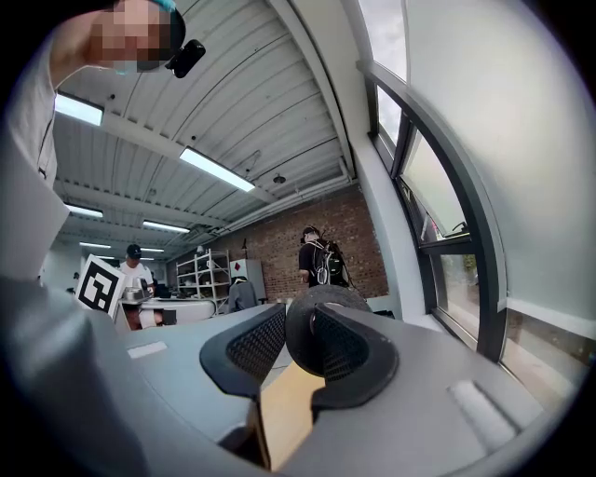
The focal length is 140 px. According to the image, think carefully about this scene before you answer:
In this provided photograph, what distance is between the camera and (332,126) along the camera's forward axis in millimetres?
1684

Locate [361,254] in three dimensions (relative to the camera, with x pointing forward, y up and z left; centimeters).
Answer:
(245.4, -36.9, -119.4)

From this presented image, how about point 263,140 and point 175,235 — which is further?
point 175,235

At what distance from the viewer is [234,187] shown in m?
2.73

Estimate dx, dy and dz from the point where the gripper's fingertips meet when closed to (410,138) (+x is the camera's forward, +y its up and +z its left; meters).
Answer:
(0.628, 0.754, -0.827)

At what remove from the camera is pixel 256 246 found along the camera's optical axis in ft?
11.91

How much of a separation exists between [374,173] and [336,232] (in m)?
1.45

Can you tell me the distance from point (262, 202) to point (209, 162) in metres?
2.11

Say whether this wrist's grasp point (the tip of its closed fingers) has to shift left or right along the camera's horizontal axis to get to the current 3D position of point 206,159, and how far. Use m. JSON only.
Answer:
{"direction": "left", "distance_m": 1.111}

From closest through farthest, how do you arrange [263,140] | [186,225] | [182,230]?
1. [263,140]
2. [182,230]
3. [186,225]

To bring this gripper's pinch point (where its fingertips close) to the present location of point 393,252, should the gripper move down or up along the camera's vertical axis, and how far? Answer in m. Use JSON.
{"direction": "down", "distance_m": 0.122}

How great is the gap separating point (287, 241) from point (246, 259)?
106.6cm

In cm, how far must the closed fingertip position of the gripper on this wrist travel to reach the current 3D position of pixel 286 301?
331.6

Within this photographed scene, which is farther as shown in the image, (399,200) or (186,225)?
(186,225)

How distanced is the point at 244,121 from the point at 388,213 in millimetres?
2001

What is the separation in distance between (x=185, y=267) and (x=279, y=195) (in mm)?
5032

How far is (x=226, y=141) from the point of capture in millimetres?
1609

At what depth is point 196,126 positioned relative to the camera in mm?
1241

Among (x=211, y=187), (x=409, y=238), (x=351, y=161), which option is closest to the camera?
(x=409, y=238)

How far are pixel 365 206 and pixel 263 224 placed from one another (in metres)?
2.48

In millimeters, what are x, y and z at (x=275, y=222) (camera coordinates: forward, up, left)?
(3452, 314, 546)

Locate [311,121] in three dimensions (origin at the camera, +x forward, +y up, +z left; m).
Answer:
(1.579, 1.515, -0.191)

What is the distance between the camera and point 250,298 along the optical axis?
244.8 cm

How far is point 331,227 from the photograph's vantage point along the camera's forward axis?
2779 millimetres

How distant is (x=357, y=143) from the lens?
1.57 meters

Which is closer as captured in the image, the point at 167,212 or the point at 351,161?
the point at 351,161

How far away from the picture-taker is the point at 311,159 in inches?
92.39
